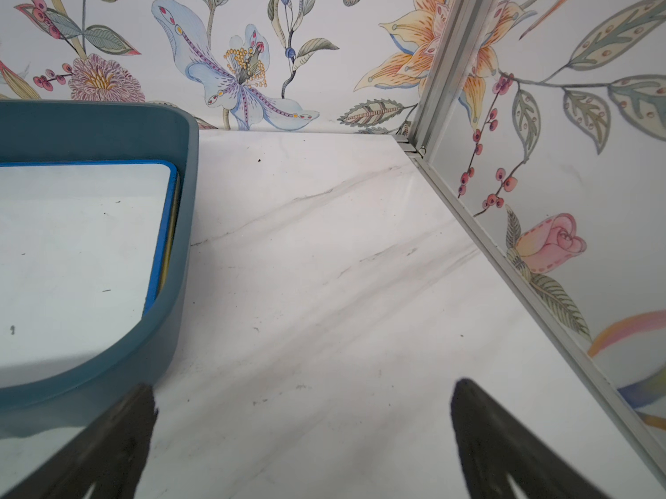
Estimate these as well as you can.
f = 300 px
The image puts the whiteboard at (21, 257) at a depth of 18 cm.
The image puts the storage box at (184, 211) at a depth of 17 cm.
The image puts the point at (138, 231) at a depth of 21 cm.
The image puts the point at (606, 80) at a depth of 30 cm.
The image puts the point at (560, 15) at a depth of 34 cm.
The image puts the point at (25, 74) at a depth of 32 cm.
